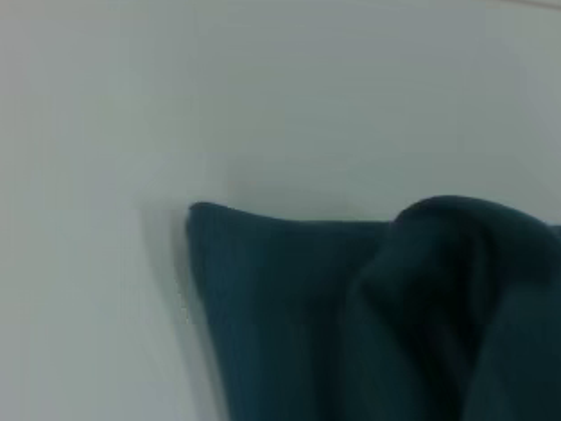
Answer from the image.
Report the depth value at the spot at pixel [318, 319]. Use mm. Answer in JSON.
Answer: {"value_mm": 244}
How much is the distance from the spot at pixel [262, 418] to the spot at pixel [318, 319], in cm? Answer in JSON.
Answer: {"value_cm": 2.9}
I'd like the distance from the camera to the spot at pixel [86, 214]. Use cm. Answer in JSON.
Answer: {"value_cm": 23.9}
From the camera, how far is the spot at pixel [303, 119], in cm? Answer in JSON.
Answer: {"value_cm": 28.3}
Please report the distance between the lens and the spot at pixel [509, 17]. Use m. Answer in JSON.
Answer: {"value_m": 0.343}
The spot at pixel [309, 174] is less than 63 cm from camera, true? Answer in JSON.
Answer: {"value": true}
